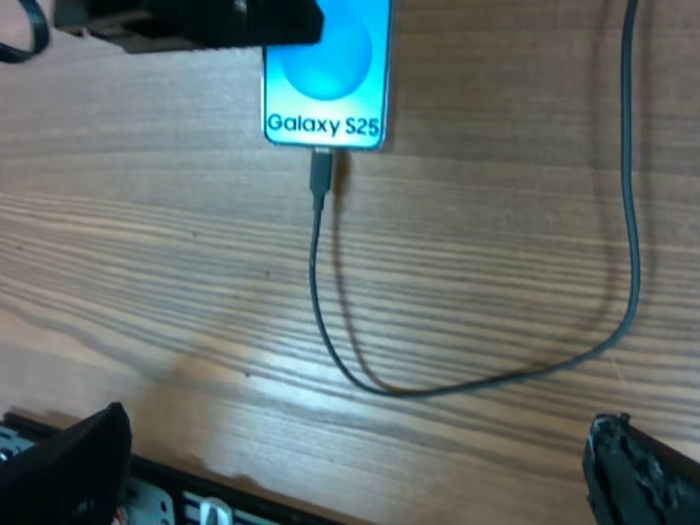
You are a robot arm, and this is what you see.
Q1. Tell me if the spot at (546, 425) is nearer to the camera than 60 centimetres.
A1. Yes.

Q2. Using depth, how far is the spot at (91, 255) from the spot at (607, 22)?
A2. Roughly 390 millimetres.

